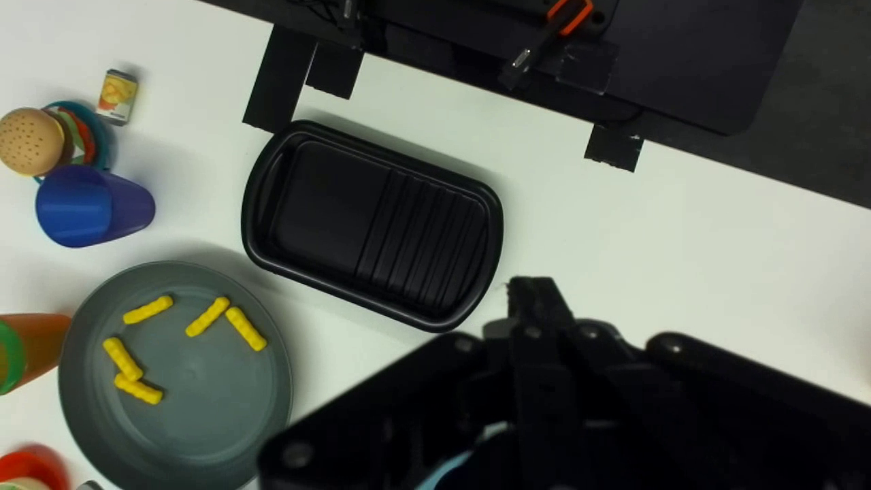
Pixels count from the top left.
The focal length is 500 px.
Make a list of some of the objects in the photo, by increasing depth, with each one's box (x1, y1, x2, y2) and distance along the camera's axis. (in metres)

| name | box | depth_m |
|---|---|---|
| blue plastic cup | [36, 165, 155, 248] | 0.471 |
| orange cup | [0, 314, 71, 395] | 0.486 |
| black rectangular tray | [242, 121, 503, 333] | 0.509 |
| yellow toy french fry | [225, 307, 267, 352] | 0.517 |
| yellow toy french fry | [185, 297, 230, 338] | 0.521 |
| yellow toy french fry | [114, 373, 163, 405] | 0.528 |
| yellow toy french fry | [123, 295, 174, 325] | 0.531 |
| yellow toy french fry | [103, 337, 144, 381] | 0.531 |
| gray round plate | [59, 262, 291, 490] | 0.535 |
| light blue object | [33, 101, 113, 184] | 0.537 |

